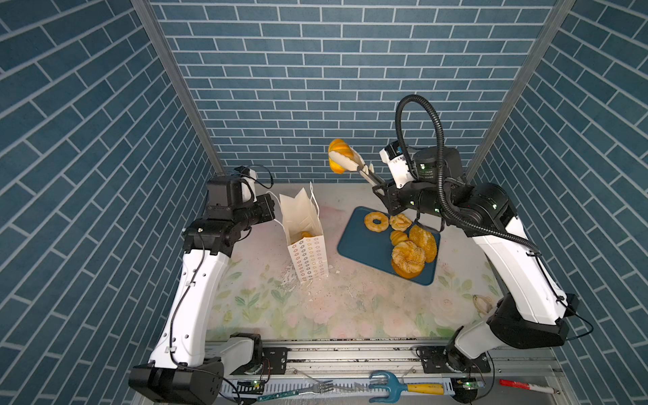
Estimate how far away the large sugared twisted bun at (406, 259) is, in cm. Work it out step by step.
Real size ≈ 11.8 cm
Edge pixels: (391, 250), (421, 268)
Size in the image = √((421 - 391)² + (268 - 250)²) = 35 px
Focal length ≈ 250 px
Distance from the camera = focal length × real size / size in the image = 250 × 11.8 / 35 = 84.3 cm
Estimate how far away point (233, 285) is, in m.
0.915
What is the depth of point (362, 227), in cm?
106.7
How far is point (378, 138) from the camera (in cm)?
107.1
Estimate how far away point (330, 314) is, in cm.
84.8
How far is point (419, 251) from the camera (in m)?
0.897
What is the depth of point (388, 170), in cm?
52.0
